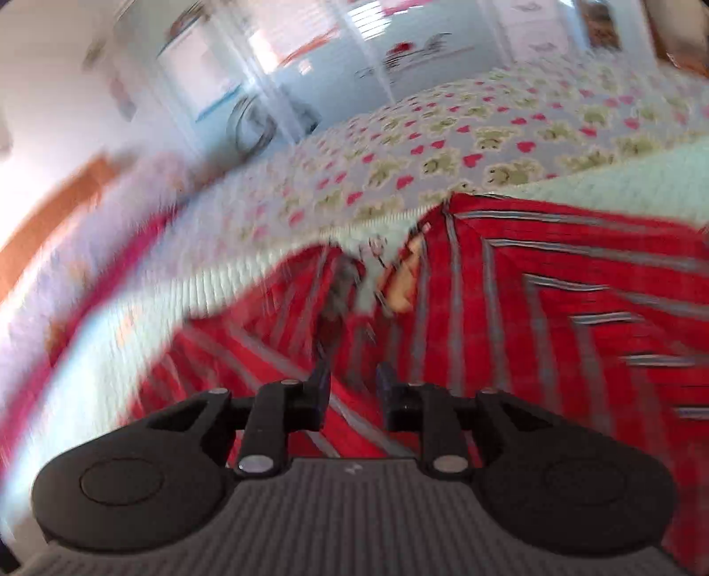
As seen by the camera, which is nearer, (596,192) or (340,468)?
(340,468)

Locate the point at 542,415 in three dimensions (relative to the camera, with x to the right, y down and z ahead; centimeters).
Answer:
(4.5, 2.9, 6.9)

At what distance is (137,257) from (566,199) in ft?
3.84

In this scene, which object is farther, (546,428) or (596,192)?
(596,192)

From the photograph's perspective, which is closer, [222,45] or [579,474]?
[579,474]

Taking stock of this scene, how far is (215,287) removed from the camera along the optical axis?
1.322 feet

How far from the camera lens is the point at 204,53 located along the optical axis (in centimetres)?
150.9

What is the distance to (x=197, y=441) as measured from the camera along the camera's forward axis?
0.06 m

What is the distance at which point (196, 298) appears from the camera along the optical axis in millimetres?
405

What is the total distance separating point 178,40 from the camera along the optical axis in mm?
1427

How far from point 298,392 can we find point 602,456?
0.08m

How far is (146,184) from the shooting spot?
100.0 cm

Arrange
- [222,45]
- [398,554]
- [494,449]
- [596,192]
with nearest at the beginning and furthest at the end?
[398,554]
[494,449]
[596,192]
[222,45]

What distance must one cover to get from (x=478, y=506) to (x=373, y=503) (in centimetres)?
1.8

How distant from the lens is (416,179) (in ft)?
1.34

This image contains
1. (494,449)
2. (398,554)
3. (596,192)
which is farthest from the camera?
(596,192)

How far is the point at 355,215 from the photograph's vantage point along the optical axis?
1.346 ft

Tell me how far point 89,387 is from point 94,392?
49 mm

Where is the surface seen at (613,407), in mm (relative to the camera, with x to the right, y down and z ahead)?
(123, 54, 119)

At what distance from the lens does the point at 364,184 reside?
473 millimetres

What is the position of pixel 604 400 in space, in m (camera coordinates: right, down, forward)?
(0.120, 0.052, 0.124)

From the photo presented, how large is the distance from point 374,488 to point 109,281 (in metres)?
1.10

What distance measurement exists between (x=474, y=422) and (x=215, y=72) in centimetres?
232.0
